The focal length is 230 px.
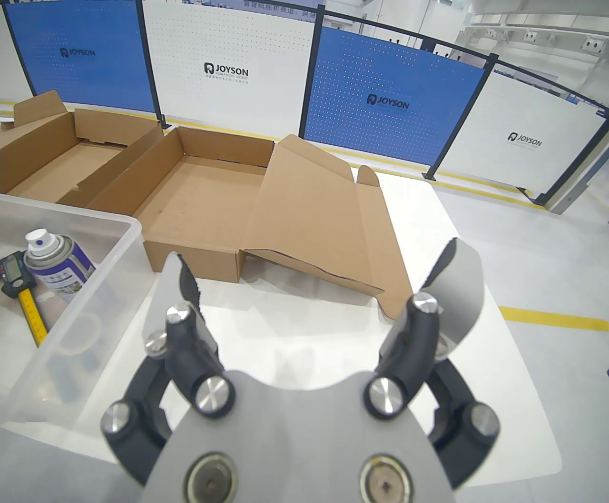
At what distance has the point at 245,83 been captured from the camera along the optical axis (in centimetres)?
209.2

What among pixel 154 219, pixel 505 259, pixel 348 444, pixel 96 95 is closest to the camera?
pixel 348 444

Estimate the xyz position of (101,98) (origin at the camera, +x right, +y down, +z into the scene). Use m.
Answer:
(-2.174, -1.536, 2.257)

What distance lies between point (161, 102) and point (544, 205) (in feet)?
14.59

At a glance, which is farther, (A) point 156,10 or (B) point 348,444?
(A) point 156,10

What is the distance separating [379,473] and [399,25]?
326.2 cm

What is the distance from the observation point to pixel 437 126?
2.20 metres

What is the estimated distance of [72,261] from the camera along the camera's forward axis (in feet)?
0.68

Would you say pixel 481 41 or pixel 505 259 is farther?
pixel 481 41

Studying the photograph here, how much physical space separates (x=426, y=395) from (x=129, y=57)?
312.9cm

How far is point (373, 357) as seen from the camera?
0.915ft

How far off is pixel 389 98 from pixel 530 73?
50.98 inches

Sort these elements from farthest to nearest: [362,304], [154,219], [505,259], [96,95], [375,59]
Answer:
[96,95] > [375,59] > [505,259] > [154,219] > [362,304]

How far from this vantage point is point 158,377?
7.5 cm

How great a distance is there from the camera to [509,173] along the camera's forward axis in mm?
2424

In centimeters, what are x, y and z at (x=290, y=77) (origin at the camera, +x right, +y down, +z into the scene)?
(-11.8, -150.0, 203.4)

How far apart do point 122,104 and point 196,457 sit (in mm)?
3330

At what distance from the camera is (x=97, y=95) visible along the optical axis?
87.76 inches

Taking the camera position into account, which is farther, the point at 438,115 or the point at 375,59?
the point at 438,115

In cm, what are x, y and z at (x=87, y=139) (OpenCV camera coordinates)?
(-50.5, -23.9, 49.4)

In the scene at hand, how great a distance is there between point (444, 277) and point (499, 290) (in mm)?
1918

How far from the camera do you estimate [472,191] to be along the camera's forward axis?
2.43 meters

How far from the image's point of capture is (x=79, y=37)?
1.84 m
